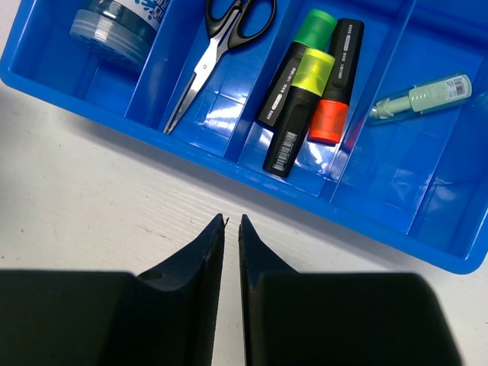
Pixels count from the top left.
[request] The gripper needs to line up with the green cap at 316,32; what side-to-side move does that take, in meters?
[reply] Right: 0.065 m.
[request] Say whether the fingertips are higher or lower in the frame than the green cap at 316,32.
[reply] Lower.
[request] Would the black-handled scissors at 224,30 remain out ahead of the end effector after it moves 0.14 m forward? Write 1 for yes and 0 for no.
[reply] 1
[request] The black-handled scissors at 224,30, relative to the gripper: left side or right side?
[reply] Left.
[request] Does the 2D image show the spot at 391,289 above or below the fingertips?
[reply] Below.
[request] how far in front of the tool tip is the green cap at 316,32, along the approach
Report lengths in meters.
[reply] 0.176 m.
